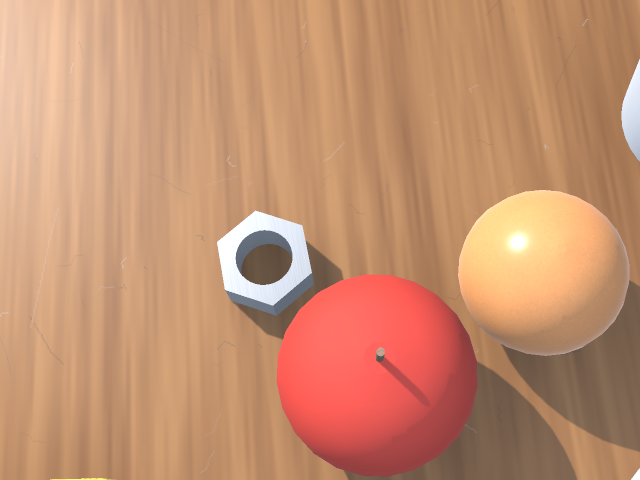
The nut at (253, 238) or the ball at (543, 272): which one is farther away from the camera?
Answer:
the nut
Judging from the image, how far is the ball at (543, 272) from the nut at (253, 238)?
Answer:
10.9 centimetres
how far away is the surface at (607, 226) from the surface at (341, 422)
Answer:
10.8 centimetres
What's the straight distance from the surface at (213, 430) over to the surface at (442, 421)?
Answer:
9.2 centimetres
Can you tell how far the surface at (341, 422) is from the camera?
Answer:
24.7 centimetres
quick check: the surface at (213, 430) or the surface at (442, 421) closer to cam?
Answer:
the surface at (442, 421)
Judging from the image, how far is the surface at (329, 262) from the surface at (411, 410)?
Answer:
8.8 centimetres
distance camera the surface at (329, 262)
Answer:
32.0 centimetres
